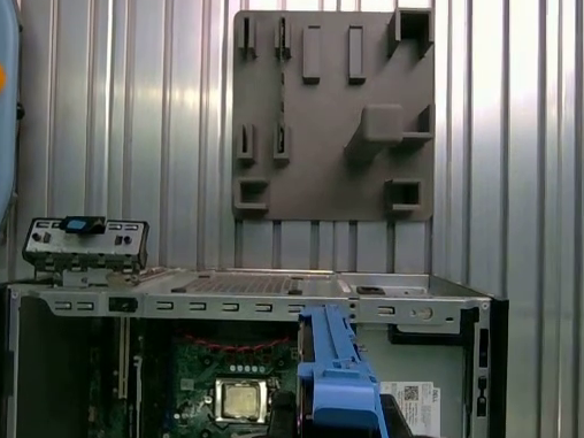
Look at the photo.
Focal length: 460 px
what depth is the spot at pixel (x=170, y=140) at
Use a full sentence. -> The camera sees the spot at pixel (x=170, y=140) at a depth of 48cm.
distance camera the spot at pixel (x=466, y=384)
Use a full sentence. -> The z-distance from the camera to the spot at pixel (x=466, y=384) is 31cm.
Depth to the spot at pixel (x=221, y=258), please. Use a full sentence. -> In this image, the depth of the spot at pixel (x=221, y=258) is roughly 48cm.
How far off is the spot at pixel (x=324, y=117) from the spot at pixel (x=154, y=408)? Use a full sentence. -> The spot at pixel (x=324, y=117) lies at a distance from the spot at pixel (x=154, y=408) of about 32cm.
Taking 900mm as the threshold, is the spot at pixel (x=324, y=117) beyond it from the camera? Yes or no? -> No.
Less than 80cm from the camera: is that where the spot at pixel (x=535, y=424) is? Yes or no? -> Yes.
